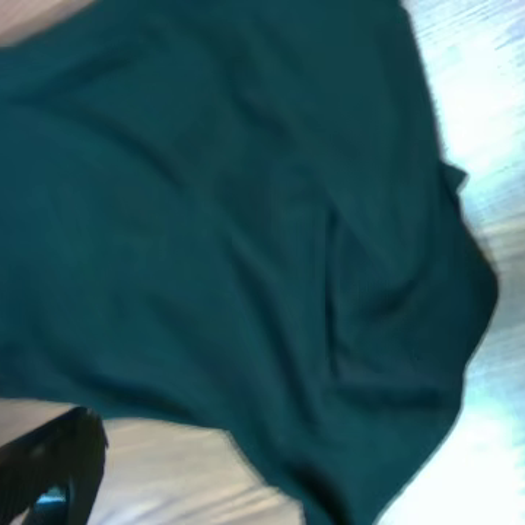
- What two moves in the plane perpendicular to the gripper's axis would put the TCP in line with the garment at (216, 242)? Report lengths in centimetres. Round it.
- Move 9 cm left and 8 cm down.
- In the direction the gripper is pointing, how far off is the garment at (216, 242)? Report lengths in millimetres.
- About 298 mm.
